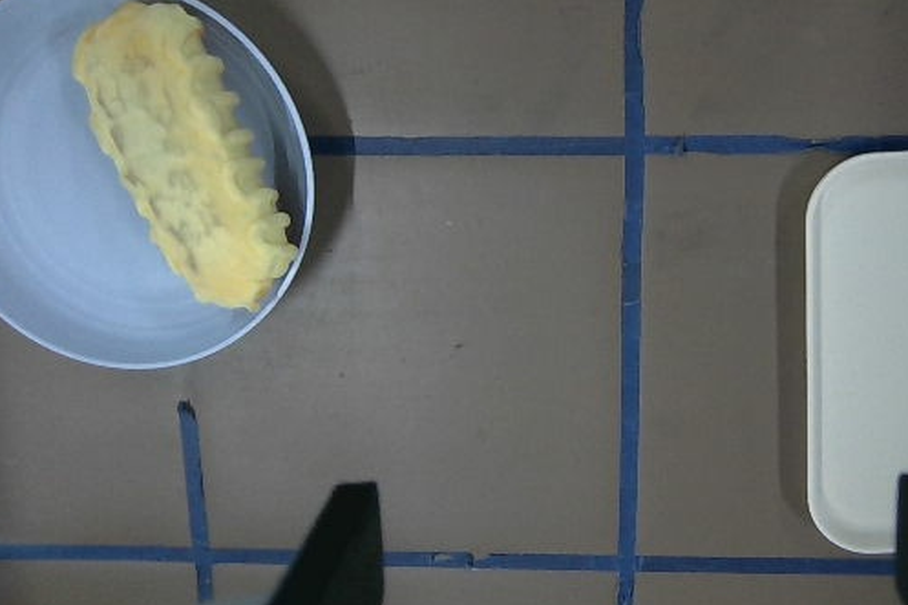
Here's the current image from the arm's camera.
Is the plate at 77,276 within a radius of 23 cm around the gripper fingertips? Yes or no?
no

